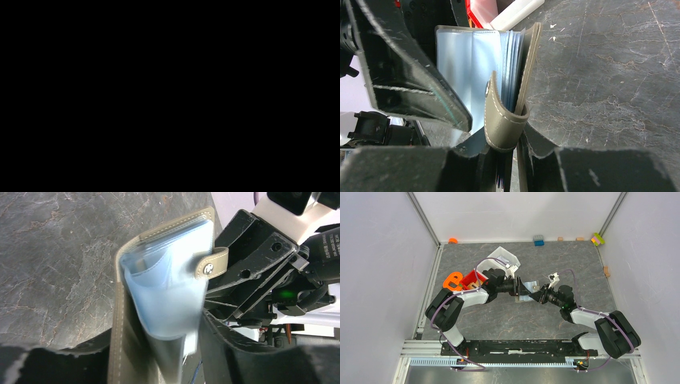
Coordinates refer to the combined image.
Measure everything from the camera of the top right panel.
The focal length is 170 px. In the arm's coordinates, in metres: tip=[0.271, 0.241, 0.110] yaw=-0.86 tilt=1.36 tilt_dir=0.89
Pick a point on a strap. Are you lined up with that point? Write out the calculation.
Strap: pixel (500, 120)
Where the gripper would land if lowered vertically: (558, 133)
Gap right in the picture ≈ 0.042 m (as if seen from straight overhead; perspective puts the point's pixel left of the landing spot)
Gap up in the picture ≈ -0.023 m (as if seen from straight overhead; perspective puts the point's pixel above the landing spot)
Picture right, in the arm's axes = (cos(yaw), sin(yaw)) = (cos(-0.86), sin(-0.86)) = (0.652, -0.758)
Picture up, in the arm's axes = (-sin(yaw), cos(yaw)) = (0.758, 0.652)
Move = gap right · picture right + gap up · picture up = 0.042 · (0.652, -0.758) + (-0.023) · (0.758, 0.652) = (0.010, -0.047) m
Target = tip + move = (0.271, 0.241) + (0.010, -0.047) = (0.281, 0.194) m
Length of the move = √(0.010² + (-0.047)²) = 0.048 m
Lined up (within 0.02 m)? 0.048 ≥ 0.02, so no
